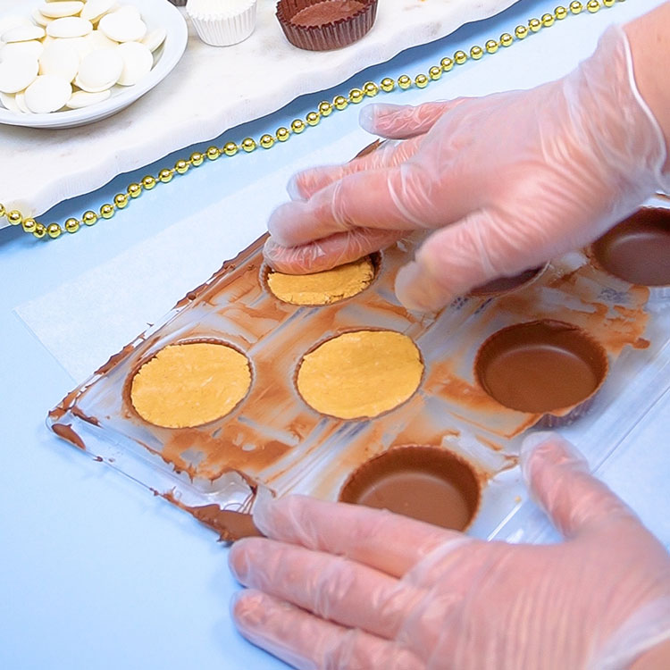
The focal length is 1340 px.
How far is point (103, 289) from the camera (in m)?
0.566
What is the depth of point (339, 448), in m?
0.464
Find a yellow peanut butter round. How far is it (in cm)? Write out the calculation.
Location: (360, 373)
Edges: (297, 387), (421, 361)
Span in pixels = √((421 - 297)² + (387 - 361)²) = 127 px
Real span ≈ 4.6 cm
Depth = focal length × real span / span in pixels = 1340 × 4.6 / 127 = 48.5 cm
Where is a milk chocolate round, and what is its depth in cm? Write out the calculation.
Location: (418, 485)
Edges: (348, 478), (481, 492)
Span in pixels = √((481 - 348)² + (492 - 478)²) = 134 px
Real span ≈ 4.6 cm
Depth = focal length × real span / span in pixels = 1340 × 4.6 / 134 = 46.0 cm
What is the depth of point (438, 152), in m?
0.475
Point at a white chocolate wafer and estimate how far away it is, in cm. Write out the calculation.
Location: (47, 94)
Edges: (26, 103), (70, 85)
Span in pixels = √((70 - 26)² + (103 - 85)²) = 48 px
Real span ≈ 2.1 cm
Depth = focal length × real span / span in pixels = 1340 × 2.1 / 48 = 58.6 cm
